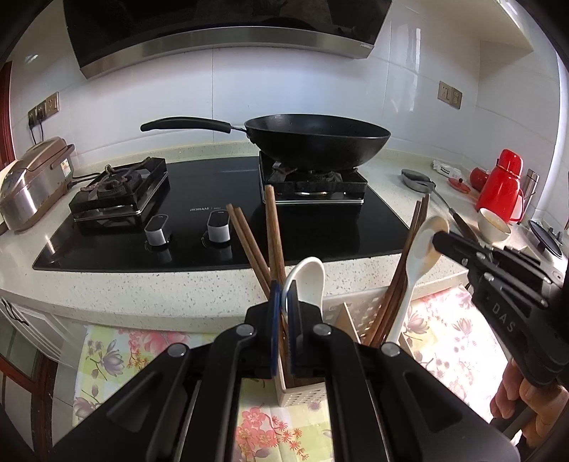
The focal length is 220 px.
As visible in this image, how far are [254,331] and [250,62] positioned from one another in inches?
28.56

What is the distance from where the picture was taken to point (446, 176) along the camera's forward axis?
2.349ft

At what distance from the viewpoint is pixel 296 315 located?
0.093 m

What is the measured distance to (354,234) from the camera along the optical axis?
1.190ft

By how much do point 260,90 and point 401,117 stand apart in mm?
552

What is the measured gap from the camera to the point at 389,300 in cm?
20.4

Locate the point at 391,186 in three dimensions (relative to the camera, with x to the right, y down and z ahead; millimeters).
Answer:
(304, -134, 554)

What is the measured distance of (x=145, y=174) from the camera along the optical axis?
45.2 centimetres

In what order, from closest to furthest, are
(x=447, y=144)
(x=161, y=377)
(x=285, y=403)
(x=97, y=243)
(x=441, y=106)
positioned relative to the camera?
1. (x=161, y=377)
2. (x=285, y=403)
3. (x=97, y=243)
4. (x=441, y=106)
5. (x=447, y=144)

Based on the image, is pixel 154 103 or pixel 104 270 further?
pixel 154 103

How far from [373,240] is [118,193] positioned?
495mm

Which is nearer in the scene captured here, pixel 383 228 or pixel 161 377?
pixel 161 377

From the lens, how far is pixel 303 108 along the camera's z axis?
64.3 cm

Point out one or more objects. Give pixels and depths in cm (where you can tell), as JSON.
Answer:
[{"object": "rice cooker", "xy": [32, 181]}, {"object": "black hob", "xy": [199, 217], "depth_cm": 37.5}, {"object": "wok", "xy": [317, 140], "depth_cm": 30.7}, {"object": "floral tablecloth", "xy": [448, 341], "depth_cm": 28.5}, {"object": "white ceramic spoon", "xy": [309, 277], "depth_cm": 18.0}, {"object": "white perforated utensil basket", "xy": [350, 309], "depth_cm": 21.5}]

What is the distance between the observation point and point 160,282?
0.851 ft

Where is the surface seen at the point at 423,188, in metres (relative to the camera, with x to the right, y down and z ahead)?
(0.407, -0.134, 0.537)

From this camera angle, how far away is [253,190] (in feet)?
1.519

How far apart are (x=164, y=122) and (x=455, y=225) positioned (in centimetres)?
67.4
